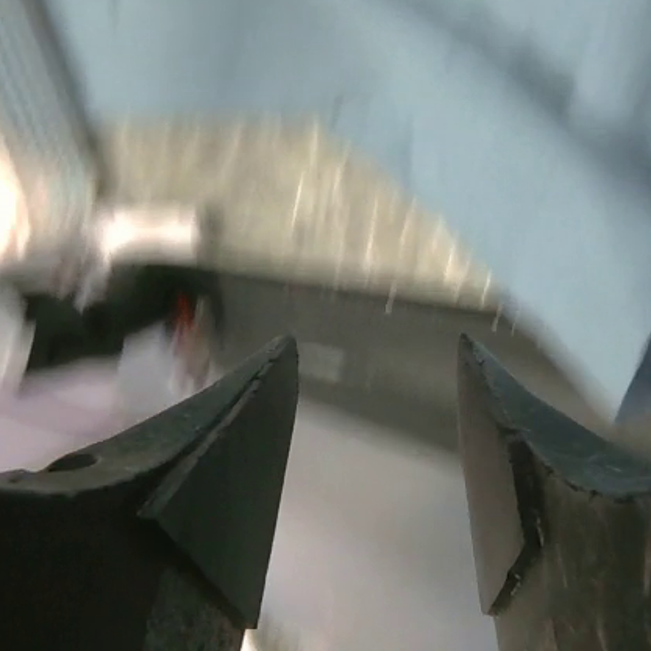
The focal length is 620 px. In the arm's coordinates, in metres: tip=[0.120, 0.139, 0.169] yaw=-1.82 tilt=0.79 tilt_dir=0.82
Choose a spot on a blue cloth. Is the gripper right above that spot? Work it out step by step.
Blue cloth: at (569, 75)
Where the gripper would land: (640, 176)
Offset right in the image ≈ -0.039 m
Offset up in the image ≈ 0.033 m
Image right, in the arm's axes = (cos(yaw), sin(yaw)) = (cos(-1.82), sin(-1.82)) = (-0.247, -0.969)
Image up, in the arm's axes = (-sin(yaw), cos(yaw)) = (0.969, -0.247)
Move = offset right × image right + offset up × image up = -0.039 × (-0.247, -0.969) + 0.033 × (0.969, -0.247) = (0.042, 0.030) m
Goal = tip + move = (0.120, 0.139) + (0.042, 0.030) = (0.162, 0.169) m
Distance to move = √(0.042² + 0.030²) = 0.052 m
Lined up (within 0.02 m)? 0.052 ≥ 0.02, so no
